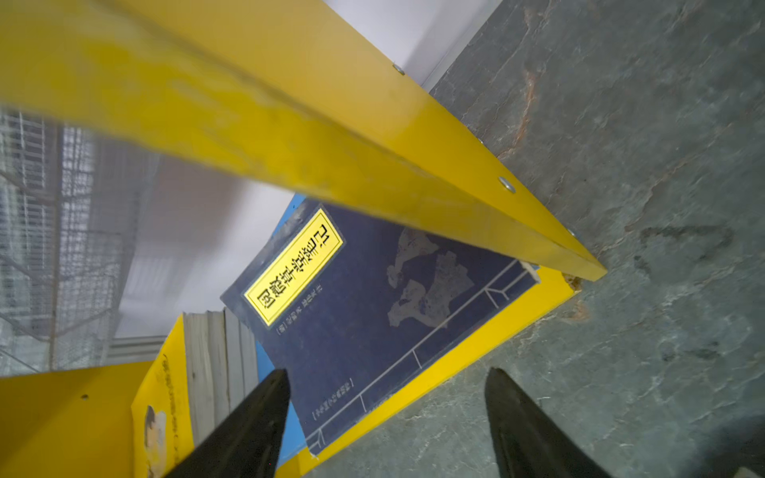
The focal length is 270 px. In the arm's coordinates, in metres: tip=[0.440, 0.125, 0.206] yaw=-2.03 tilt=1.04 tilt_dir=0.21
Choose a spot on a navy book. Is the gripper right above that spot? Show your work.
Navy book: at (359, 296)
Where the gripper would land: (553, 340)
Offset right in the image ~ -0.059 m
Offset up in the image ~ 0.031 m
Image right, in the arm's axes = (cos(yaw), sin(yaw)) = (cos(-2.03), sin(-2.03)) = (-0.443, -0.896)
Image up, in the arm's axes = (-sin(yaw), cos(yaw)) = (0.896, -0.443)
Move = offset right * image right + offset up * image up = -0.059 * (-0.443, -0.896) + 0.031 * (0.896, -0.443) = (0.054, 0.039) m
Target = tip + move = (0.440, 0.125) + (0.054, 0.039) = (0.494, 0.164) m
Distance to move = sqrt(0.054**2 + 0.039**2) = 0.067 m
Lined up (within 0.02 m)? 0.067 >= 0.02, so no
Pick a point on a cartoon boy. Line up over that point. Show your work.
Cartoon boy: at (155, 422)
Where the gripper would land: (553, 340)
Offset right in the image ~ -0.352 m
Offset up in the image ~ -0.089 m
Image right, in the arm's axes = (cos(yaw), sin(yaw)) = (cos(-2.03), sin(-2.03)) = (-0.443, -0.896)
Image up, in the arm's axes = (-sin(yaw), cos(yaw)) = (0.896, -0.443)
Move = offset right * image right + offset up * image up = -0.352 * (-0.443, -0.896) + (-0.089) * (0.896, -0.443) = (0.076, 0.355) m
Target = tip + move = (0.440, 0.125) + (0.076, 0.355) = (0.516, 0.480) m
Distance to move = sqrt(0.076**2 + 0.355**2) = 0.363 m
Lined up already (within 0.02 m)? 0.363 >= 0.02, so no
